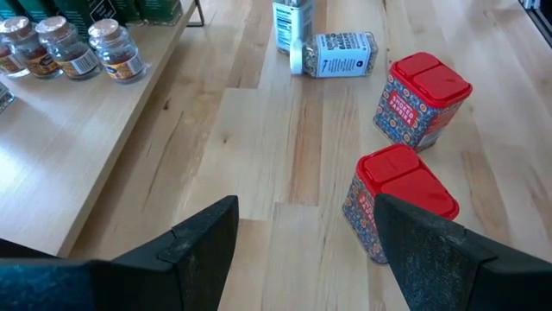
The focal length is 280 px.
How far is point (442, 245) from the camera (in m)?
0.07
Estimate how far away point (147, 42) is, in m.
0.36
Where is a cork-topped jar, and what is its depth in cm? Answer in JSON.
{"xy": [20, 35], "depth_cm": 29.4}
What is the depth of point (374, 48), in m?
0.35
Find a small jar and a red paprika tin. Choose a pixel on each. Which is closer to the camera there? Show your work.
Small jar: at (112, 42), depth ≈ 28.5 cm
Red paprika tin: at (426, 91), depth ≈ 24.7 cm
Compare the depths: 24.7 < 28.5
Answer: red paprika tin
